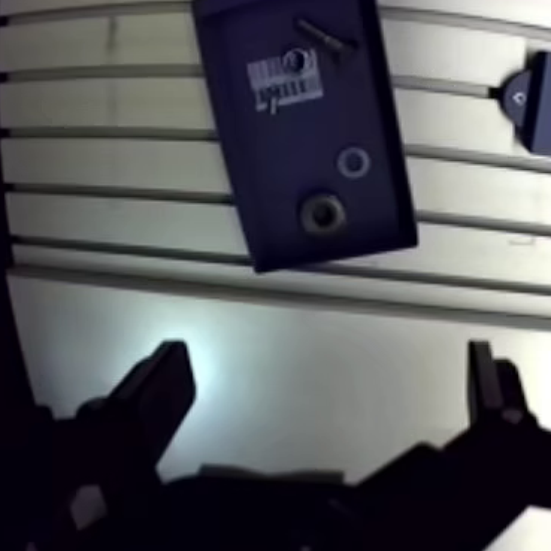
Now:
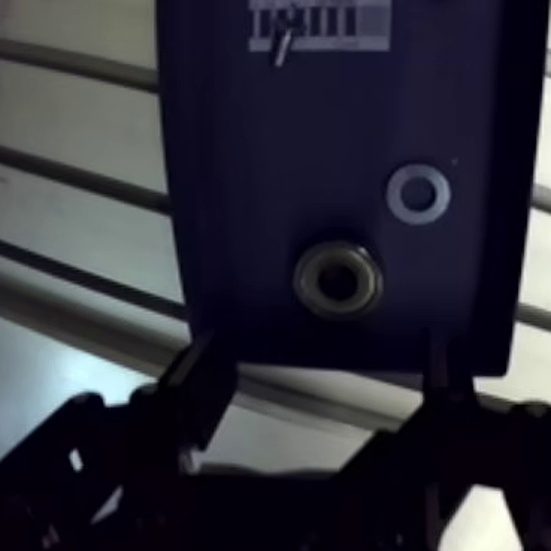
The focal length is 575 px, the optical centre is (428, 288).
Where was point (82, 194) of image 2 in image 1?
[178, 204]
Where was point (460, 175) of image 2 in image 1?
[372, 148]
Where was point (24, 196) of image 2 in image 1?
[141, 213]
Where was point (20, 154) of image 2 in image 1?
[135, 190]
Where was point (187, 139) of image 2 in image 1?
[235, 158]
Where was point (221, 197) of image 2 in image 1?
[257, 186]
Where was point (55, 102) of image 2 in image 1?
[156, 156]
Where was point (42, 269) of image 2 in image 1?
[156, 255]
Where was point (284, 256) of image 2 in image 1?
[295, 210]
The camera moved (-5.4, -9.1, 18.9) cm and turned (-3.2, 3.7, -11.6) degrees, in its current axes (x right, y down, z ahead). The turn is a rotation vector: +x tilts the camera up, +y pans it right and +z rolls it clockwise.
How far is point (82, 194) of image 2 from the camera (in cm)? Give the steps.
Match in image 1: (178, 204)
Lens distortion: too large to triangulate
Estimated depth ≈ 21.7 cm
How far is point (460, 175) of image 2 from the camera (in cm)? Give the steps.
Match in image 1: (372, 148)
Lens distortion: small
Corrected for the turn = (372, 148) rotated by (3.2, -3.7, 11.6) degrees = (367, 100)
Parallax in x = 367 - 460 = -93 px
Pixels from centre = 367 - 428 = -61 px
Depth = (focal length × move right - pixels from centre × move ahead) / parallax = (575 × (-5.4) - (-61) × 18.9) / (-93) = (-3105 - (-1152.9)) / (-93) = -1952.1 / (-93) = 21.0 cm
